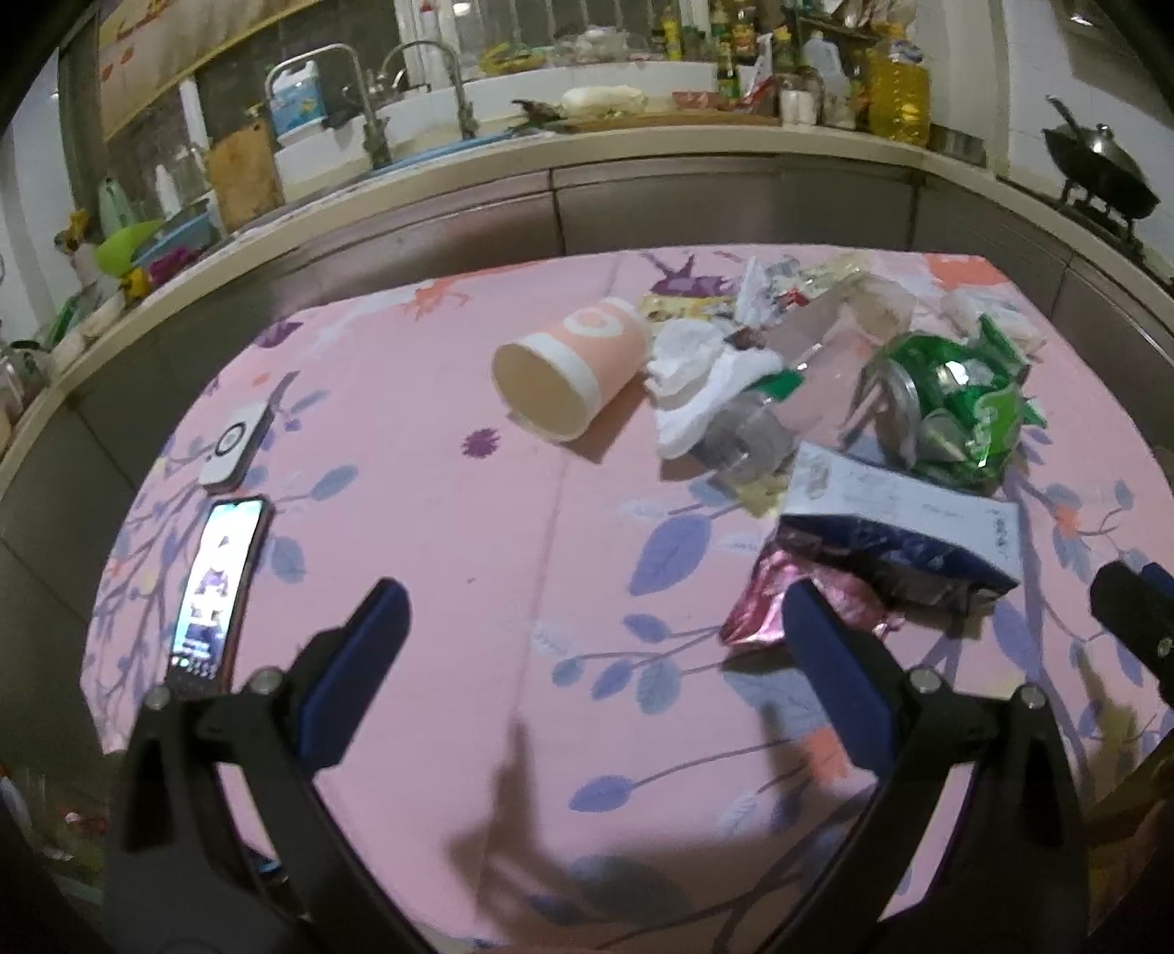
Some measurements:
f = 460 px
Compared with the paper cup, which side is the pink foil wrapper on in the image, left or right?
Answer:
right
left or right: which way does the pink foil wrapper go to reach the phone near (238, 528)?
Answer:
left
Does the paper cup exceed the width that fits between gripper fingers opened to 4 cm?
Answer:
yes
From where the camera sits, is the paper cup closer or farther than the pink foil wrapper?
Answer:
farther
Is the pink foil wrapper farther from or closer to the camera than the phone? State which.
Answer:
closer
On screen, must the pink foil wrapper move down or up to reach the paper cup?
Answer:
up
To reach the paper cup, which vertical direction in the picture must the phone travel?
Answer:
up
